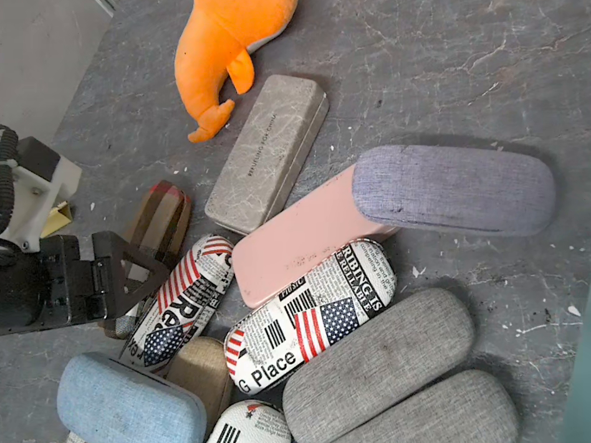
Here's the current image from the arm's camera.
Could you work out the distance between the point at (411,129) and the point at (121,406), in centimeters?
33.3 cm.
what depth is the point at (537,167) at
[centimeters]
29.7 cm.
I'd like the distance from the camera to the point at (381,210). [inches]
12.6 in.
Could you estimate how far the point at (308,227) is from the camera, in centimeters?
38.1 cm.
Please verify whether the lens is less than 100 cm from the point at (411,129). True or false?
True.
